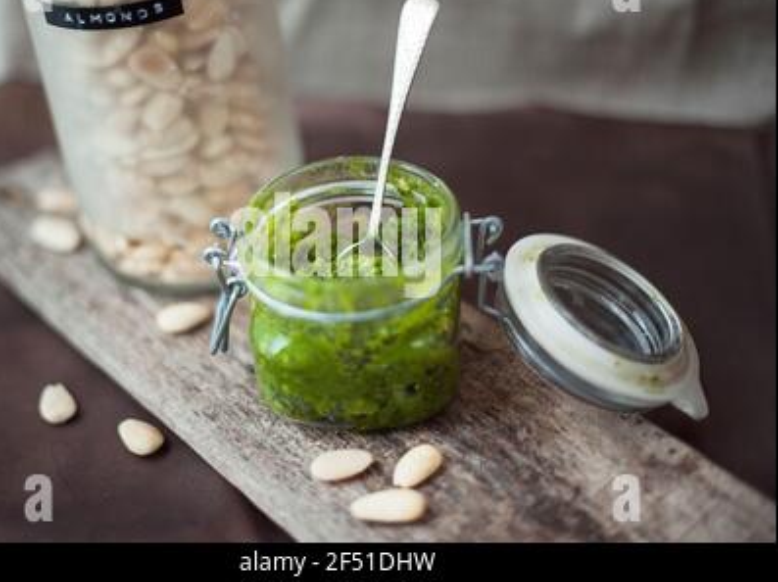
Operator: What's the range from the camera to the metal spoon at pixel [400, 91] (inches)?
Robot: 22.6
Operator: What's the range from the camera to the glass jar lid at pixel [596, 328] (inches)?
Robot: 23.4
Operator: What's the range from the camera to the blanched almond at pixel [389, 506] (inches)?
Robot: 22.0
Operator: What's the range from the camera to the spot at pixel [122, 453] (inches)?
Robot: 24.1
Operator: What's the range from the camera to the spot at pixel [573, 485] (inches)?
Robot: 22.1
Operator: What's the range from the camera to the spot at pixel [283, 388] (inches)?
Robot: 22.8
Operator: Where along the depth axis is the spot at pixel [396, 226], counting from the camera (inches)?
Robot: 23.1
